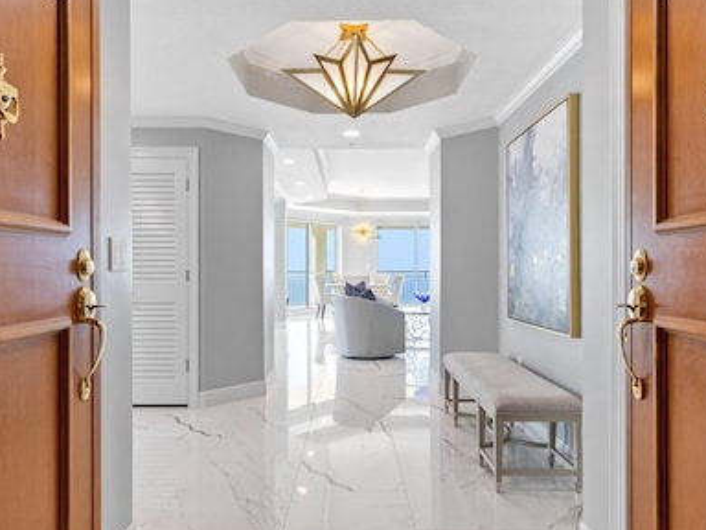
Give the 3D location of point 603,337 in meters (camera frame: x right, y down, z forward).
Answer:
(0.89, 0.26, 2.07)

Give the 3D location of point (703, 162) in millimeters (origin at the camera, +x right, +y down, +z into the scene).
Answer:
(653, -190, 1091)

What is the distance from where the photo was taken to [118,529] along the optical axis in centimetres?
216

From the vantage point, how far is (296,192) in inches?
395

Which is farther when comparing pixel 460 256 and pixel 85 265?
pixel 460 256

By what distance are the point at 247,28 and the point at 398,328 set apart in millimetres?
4838

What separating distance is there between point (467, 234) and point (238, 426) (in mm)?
2399

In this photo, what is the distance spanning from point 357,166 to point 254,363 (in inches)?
170

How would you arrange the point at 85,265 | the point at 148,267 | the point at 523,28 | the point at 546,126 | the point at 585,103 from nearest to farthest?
the point at 85,265 < the point at 585,103 < the point at 523,28 < the point at 546,126 < the point at 148,267

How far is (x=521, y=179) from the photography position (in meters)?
4.06

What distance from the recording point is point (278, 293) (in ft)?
36.9

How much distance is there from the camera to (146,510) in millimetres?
2699

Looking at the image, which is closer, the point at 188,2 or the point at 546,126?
the point at 188,2

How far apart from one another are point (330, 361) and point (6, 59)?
614cm

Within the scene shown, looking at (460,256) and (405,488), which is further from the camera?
(460,256)

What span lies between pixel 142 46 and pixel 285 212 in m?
8.18

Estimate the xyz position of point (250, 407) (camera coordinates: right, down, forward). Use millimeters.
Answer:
(-819, 1142, 4655)

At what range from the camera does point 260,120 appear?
4686 millimetres

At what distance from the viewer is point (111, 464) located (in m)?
2.10

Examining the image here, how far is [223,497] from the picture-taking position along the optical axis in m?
2.84

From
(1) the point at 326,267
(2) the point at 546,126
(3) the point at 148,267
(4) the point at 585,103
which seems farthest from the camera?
(1) the point at 326,267

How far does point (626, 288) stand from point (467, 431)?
2.36 metres

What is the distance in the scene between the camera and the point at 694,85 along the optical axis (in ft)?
3.67
